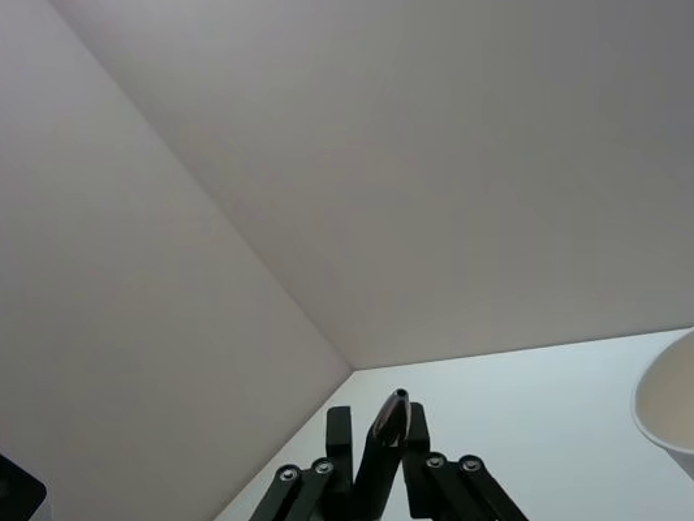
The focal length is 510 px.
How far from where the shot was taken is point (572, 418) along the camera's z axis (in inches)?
16.95

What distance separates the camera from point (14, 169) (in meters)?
0.734

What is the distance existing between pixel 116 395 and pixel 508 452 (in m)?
0.546

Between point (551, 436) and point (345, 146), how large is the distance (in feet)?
1.209

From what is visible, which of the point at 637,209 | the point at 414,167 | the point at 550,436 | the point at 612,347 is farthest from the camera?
the point at 414,167

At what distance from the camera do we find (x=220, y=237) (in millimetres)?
862

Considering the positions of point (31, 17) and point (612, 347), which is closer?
point (612, 347)

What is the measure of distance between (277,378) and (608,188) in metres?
0.606

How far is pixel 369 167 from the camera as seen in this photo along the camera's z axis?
22.92 inches

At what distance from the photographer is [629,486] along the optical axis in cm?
33.5

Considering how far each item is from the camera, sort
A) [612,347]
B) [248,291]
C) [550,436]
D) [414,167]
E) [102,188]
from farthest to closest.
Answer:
[248,291]
[102,188]
[414,167]
[612,347]
[550,436]

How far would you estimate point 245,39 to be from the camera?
589 mm

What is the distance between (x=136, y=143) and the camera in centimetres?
83.1

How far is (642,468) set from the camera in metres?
0.339

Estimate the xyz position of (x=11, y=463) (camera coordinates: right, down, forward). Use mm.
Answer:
(-164, 99, 252)

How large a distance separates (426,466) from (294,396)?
737 mm

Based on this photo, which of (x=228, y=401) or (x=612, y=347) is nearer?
(x=612, y=347)

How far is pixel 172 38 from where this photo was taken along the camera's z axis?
685 millimetres

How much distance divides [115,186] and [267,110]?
310mm

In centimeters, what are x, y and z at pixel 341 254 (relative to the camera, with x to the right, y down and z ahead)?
(-0.7, -0.8, 73.1)

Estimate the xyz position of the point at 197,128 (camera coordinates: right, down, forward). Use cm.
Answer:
(-22.8, -20.1, 79.1)

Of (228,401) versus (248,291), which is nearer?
(228,401)

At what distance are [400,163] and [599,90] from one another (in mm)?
221
